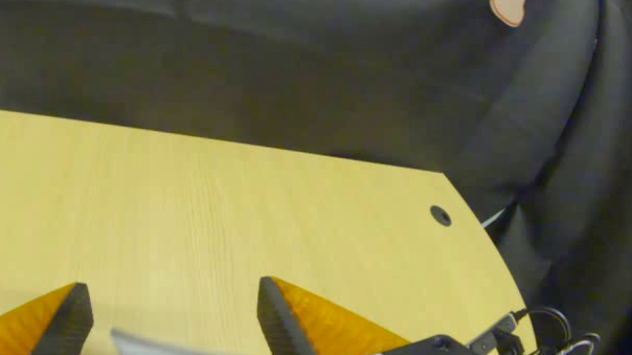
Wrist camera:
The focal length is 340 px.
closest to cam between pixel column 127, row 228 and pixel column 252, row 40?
pixel column 127, row 228
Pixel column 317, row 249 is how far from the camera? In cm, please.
44.7
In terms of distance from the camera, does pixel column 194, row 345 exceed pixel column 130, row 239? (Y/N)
N
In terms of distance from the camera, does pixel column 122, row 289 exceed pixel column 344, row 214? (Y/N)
N
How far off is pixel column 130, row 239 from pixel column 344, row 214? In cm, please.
33.1
